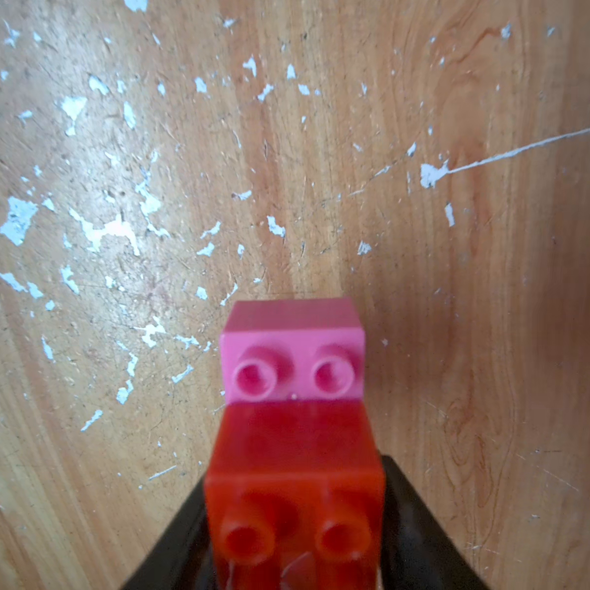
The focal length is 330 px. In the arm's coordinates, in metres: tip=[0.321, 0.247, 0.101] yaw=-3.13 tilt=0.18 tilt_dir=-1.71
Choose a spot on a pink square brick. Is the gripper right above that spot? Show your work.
Pink square brick: pixel (289, 342)
Going straight down, the gripper lands at: (299, 339)
Offset right in the picture ~ -0.003 m
Offset up in the picture ~ 0.044 m
Picture right, in the arm's axes = (cos(yaw), sin(yaw)) = (cos(-3.13), sin(-3.13)) = (-1.000, -0.012)
Picture up, in the arm's axes = (-sin(yaw), cos(yaw)) = (0.012, -1.000)
Move = offset right * picture right + offset up * picture up = -0.003 * (-1.000, -0.012) + 0.044 * (0.012, -1.000) = (0.004, -0.044) m
Target = tip + move = (0.321, 0.247) + (0.004, -0.044) = (0.325, 0.203) m
Length of the move = sqrt(0.004**2 + (-0.044)**2) = 0.044 m
Lined up (within 0.02 m)? 0.044 >= 0.02, so no
